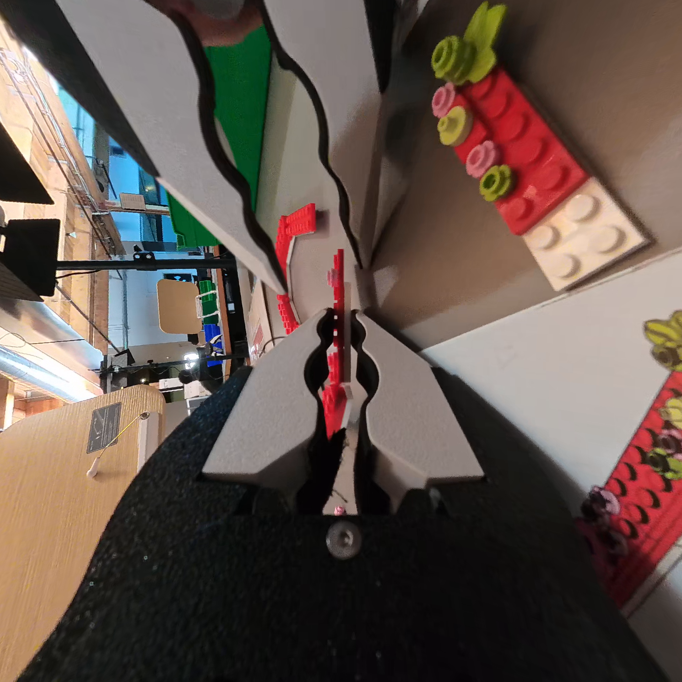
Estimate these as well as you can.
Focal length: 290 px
How far away does point (x=217, y=61) sit from the point where this was shot?
9.6in.

Need depth of the thin red studded plate located at (x=339, y=332) from the camera.
5.4in.

How do point (x=204, y=217) and the small pink flower stud located at (x=333, y=276) compare, which is closer to the camera?
Point (x=204, y=217).

From where this photo was taken, how far away is point (x=205, y=222)?
4.3in.

Distance of point (x=195, y=71) from the lens?
3.1in.

Range to point (x=124, y=95)?
3.2in.

